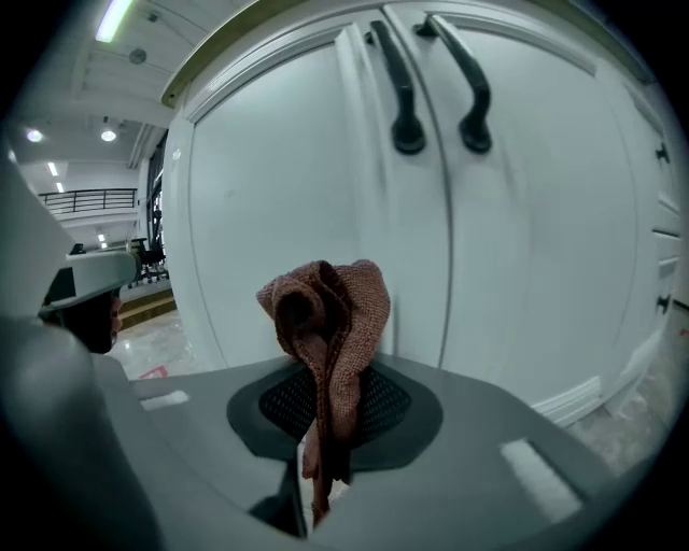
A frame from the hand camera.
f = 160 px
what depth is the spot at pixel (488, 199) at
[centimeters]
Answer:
6.6 cm from the camera.
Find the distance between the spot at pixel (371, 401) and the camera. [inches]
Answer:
Close to 2.8 in.
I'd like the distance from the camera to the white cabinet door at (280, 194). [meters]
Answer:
Its depth is about 0.105 m.
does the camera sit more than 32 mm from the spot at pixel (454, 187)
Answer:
Yes.
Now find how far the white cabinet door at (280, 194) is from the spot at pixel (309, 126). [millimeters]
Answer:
53 mm
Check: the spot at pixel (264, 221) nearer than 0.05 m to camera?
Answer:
No.
